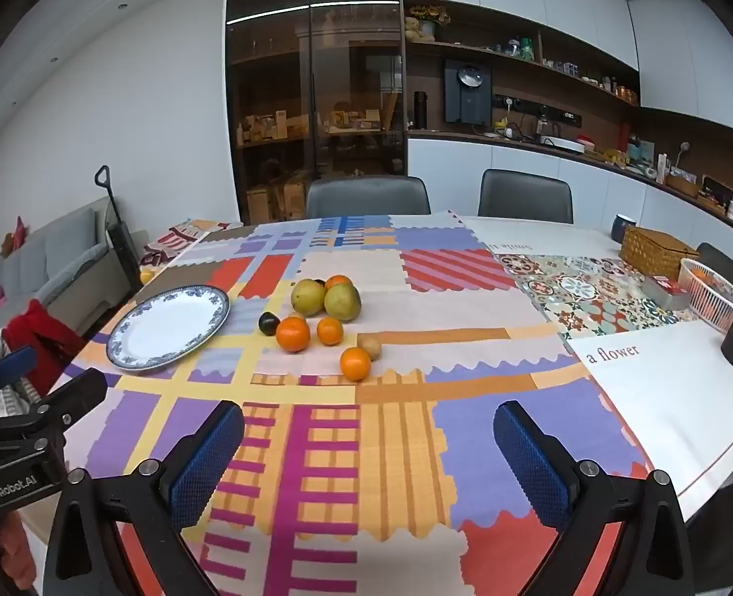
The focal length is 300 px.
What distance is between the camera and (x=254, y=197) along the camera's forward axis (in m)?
1.46

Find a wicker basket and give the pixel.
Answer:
(655,251)

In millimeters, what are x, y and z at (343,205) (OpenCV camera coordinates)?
(-67, -274, 876)

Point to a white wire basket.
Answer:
(714,294)

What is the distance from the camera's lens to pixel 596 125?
4.551 ft

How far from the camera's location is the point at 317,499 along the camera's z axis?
195mm

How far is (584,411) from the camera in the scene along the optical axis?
237mm

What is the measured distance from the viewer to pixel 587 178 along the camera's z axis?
47.32 inches

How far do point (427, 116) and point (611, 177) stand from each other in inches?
43.63

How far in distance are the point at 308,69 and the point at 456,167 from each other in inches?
32.57

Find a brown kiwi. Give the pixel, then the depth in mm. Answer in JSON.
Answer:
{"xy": [370, 345], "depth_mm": 321}

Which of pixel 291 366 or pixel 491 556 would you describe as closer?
pixel 491 556

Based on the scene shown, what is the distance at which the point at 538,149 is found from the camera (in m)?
1.17

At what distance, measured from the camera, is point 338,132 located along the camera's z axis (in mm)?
1285

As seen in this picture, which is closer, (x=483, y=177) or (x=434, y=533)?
(x=434, y=533)

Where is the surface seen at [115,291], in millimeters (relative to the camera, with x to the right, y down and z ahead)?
(-1855, -79, 1678)

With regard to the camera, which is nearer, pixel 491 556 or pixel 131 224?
pixel 491 556

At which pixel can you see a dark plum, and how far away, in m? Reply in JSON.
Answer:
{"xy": [268, 324], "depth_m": 0.368}

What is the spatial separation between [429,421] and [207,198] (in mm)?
1899

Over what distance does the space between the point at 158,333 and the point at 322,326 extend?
264mm

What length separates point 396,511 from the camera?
184 millimetres
